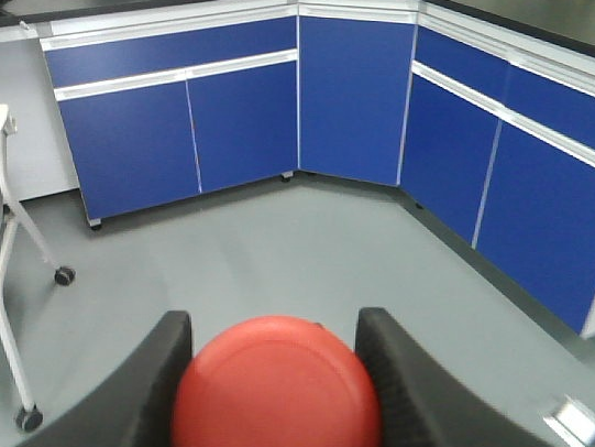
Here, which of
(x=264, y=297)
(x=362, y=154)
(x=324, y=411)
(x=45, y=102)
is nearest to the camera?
(x=324, y=411)

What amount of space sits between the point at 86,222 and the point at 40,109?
1.377 feet

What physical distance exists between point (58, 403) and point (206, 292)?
49.3 centimetres

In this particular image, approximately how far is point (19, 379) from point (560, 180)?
4.386 feet

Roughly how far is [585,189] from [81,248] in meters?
1.50

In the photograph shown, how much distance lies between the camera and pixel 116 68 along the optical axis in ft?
5.24

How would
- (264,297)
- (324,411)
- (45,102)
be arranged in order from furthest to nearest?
(45,102)
(264,297)
(324,411)

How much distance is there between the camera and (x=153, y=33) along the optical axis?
159.1cm

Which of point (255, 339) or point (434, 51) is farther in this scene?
point (434, 51)

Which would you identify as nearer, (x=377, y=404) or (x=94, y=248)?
(x=377, y=404)

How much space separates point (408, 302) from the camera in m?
1.61

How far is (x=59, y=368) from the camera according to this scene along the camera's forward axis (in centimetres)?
140.0

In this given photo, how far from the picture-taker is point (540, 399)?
133.1 cm

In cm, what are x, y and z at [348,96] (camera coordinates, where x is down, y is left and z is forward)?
(-43.6, -17.3, 186.2)

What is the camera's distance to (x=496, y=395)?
52.88 inches

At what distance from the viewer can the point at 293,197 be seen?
2070mm

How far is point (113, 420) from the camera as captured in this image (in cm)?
7.6

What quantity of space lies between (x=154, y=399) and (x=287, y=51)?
183.0 centimetres

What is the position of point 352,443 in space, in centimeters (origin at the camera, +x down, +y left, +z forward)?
(3.7, -0.9, 9.4)

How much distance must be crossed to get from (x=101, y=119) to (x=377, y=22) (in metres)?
0.91

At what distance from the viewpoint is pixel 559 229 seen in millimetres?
1379

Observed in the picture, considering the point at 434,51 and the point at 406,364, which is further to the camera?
the point at 434,51

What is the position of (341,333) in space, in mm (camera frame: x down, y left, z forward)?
(304, -122, 1524)
